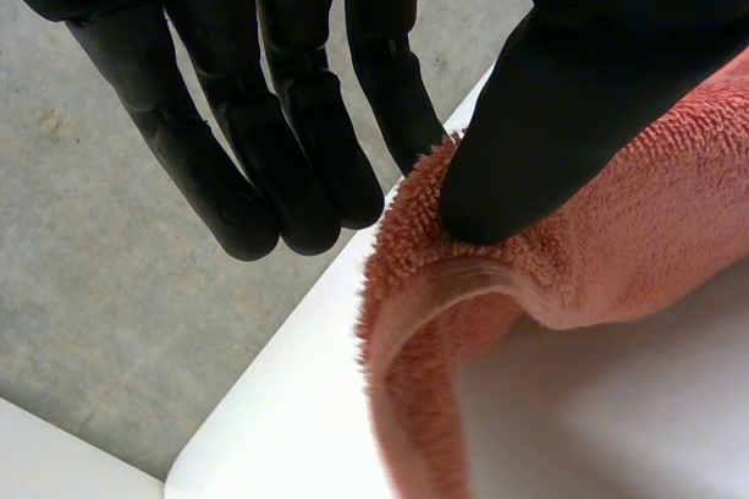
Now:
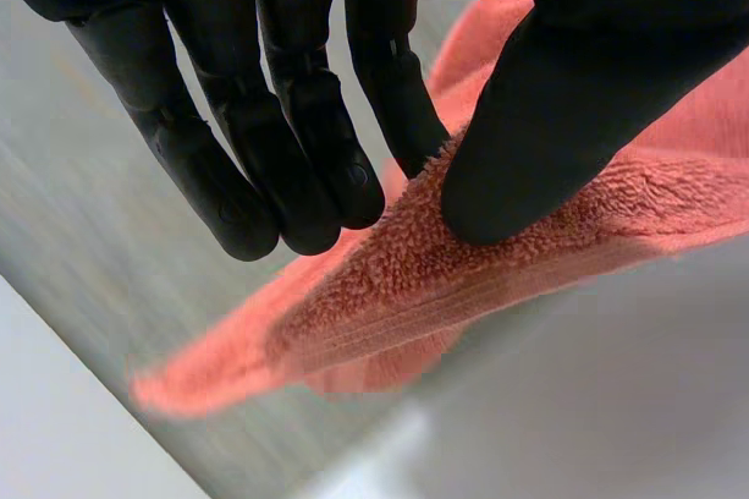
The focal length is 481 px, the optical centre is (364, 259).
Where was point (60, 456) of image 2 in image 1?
out of view
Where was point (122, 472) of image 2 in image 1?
[17, 451]
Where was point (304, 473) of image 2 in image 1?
[197, 412]
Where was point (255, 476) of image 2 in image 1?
[152, 427]
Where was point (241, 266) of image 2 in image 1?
[91, 241]
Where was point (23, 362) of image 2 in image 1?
out of view
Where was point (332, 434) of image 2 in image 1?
[214, 373]
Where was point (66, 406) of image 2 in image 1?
out of view
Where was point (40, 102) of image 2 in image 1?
out of view
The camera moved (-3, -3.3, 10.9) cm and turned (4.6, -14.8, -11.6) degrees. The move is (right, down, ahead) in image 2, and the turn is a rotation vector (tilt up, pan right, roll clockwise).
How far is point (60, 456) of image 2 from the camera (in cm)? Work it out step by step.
In image 1: out of view, so can't triangulate
Estimated depth: about 47.4 cm
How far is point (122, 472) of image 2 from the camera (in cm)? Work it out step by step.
In image 1: (17, 451)
Lens distortion: small
Without the rotation = (17, 451) rotated by (-4.6, 14.8, 11.6) degrees = (143, 411)
Shift in y = 411 - 472 = -61 px
Pixels from centre = 411 - 259 = 152 px
Depth = (focal length * move down - pixels from centre * move ahead) / shift = (481 * (-3.3) - 152 * 10.9) / (-61) = (-1587.3 - 1656.8) / (-61) = -3244.1 / (-61) = 53.2 cm
